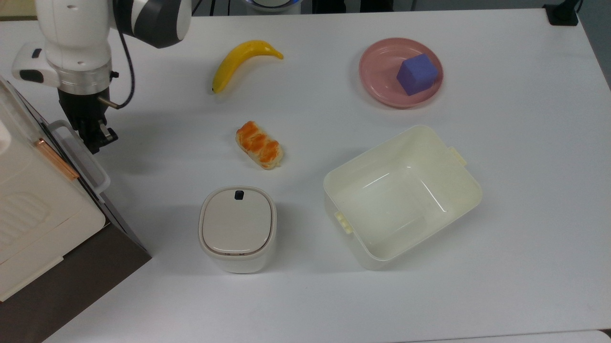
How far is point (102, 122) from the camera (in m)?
0.705
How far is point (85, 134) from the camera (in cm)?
72.6
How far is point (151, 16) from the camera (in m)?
0.603
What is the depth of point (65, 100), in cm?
65.2
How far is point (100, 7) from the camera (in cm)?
55.1
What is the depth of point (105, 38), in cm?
58.7
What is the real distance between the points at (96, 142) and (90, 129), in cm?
2.4
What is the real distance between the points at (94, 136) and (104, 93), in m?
0.122
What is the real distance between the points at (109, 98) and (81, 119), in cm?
5.9
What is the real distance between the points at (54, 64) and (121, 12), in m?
0.117
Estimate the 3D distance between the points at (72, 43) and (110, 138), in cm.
19.3
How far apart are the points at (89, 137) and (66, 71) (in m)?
0.174
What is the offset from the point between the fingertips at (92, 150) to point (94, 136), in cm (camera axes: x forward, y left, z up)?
-3.9, -2.3, 2.3
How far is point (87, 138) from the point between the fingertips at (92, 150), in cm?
5.4
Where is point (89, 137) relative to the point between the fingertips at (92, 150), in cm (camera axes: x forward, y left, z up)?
-5.3, -2.2, 2.0
